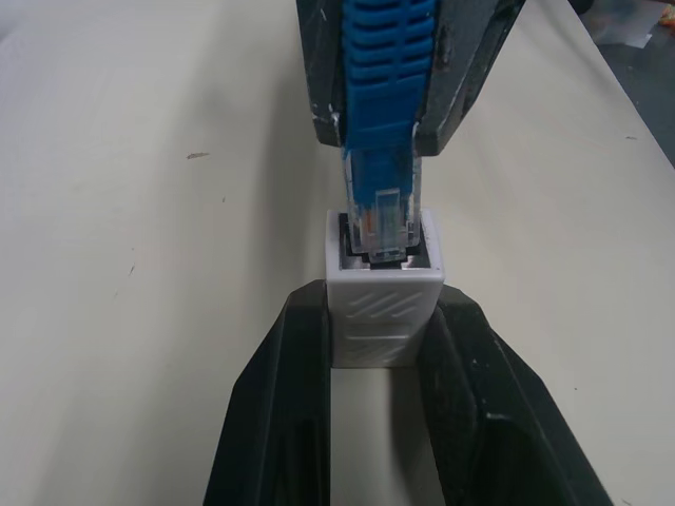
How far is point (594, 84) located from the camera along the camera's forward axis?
185 millimetres

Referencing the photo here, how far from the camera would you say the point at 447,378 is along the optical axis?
69mm

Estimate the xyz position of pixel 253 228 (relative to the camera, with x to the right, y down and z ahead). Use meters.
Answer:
(-0.025, -0.008, 0.123)

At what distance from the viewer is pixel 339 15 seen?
0.057 metres

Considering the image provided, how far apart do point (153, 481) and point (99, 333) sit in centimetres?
3.8

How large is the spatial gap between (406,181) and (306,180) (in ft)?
0.242

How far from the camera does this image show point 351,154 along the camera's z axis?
0.214 ft

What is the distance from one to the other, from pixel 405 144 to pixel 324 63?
0.055 feet

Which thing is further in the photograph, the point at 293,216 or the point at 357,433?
the point at 293,216

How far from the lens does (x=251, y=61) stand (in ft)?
0.584

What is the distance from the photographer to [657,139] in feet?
0.536

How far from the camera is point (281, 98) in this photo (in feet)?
0.536

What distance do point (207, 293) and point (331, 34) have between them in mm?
72

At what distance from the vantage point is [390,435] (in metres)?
0.086

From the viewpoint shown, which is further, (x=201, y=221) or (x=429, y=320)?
(x=201, y=221)

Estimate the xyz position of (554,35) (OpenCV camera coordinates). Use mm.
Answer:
(111, -112, 210)

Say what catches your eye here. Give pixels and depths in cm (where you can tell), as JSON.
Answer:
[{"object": "white coupler", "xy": [382, 299], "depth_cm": 7.6}, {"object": "clear plug", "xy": [384, 227]}]

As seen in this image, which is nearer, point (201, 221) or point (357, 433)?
point (357, 433)
